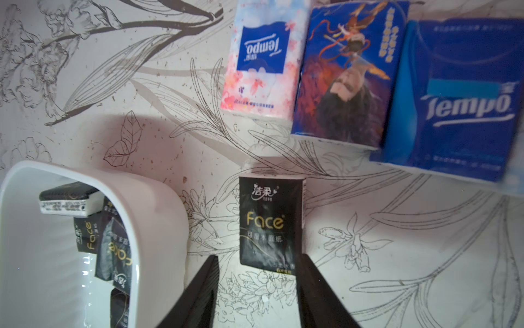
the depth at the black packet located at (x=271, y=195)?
126 millimetres
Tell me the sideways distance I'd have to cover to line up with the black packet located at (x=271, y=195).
Right by 9 millimetres
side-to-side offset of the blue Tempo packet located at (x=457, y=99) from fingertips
Right by 98 millimetres
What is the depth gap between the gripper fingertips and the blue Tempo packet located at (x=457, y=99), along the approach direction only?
32 millimetres
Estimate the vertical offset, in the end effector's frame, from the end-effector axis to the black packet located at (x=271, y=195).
Up by 12 millimetres
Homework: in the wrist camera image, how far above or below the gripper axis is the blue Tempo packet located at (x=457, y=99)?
Up by 73 millimetres
